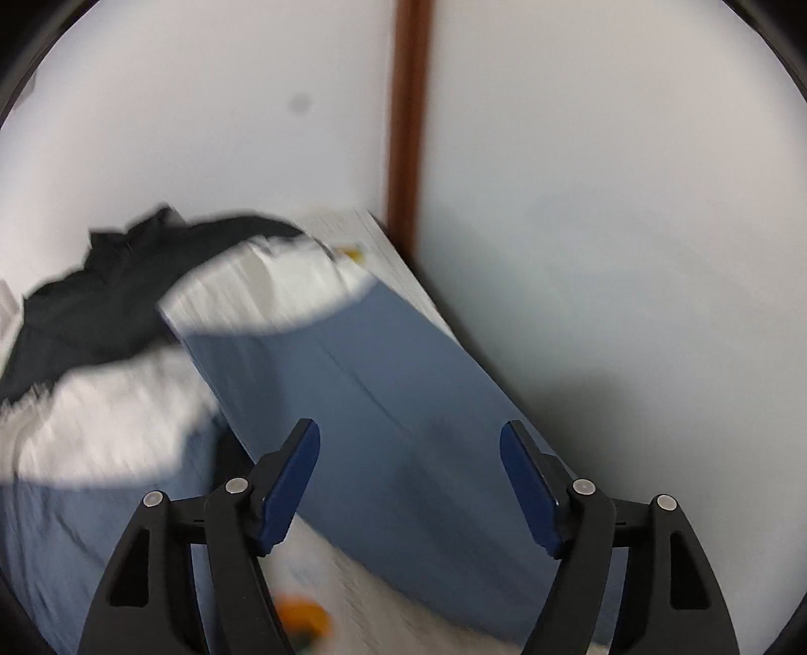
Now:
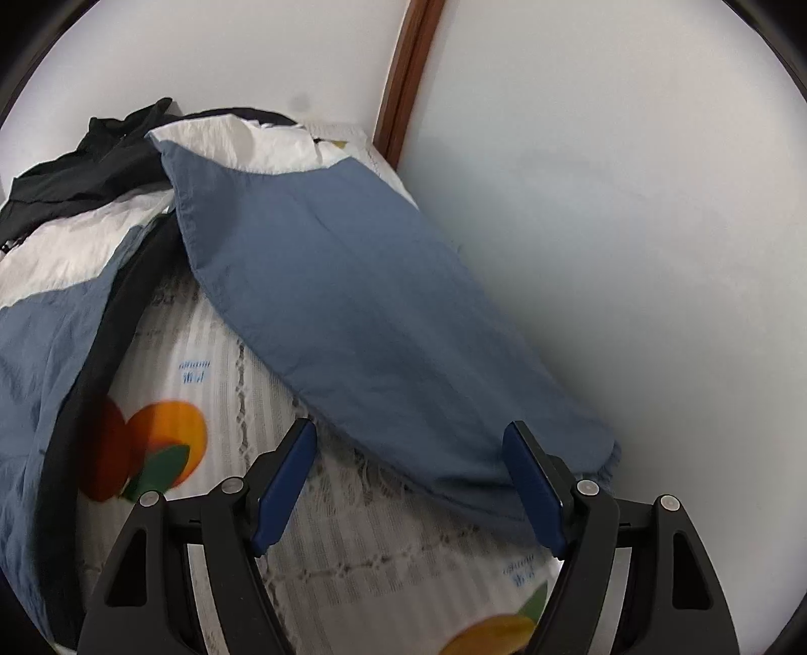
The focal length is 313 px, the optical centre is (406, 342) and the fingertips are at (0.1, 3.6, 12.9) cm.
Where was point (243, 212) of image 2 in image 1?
[287, 387]
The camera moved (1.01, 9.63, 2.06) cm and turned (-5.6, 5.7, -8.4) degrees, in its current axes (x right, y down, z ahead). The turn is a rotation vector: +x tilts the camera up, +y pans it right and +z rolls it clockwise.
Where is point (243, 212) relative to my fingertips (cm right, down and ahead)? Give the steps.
Same point in image 1: (287, 387)
Lens distortion: too large to triangulate
Estimated depth ~ 17.5 cm
Right of the camera ~ -10.9 cm
Down from the camera ~ -8.7 cm
From the fingertips = (right, down, depth) - fingertips = (-10.9, -8.7, 17.5) - (0.1, 3.6, 12.9) = (-11.0, -12.3, 4.6) cm
Between the fingers? no
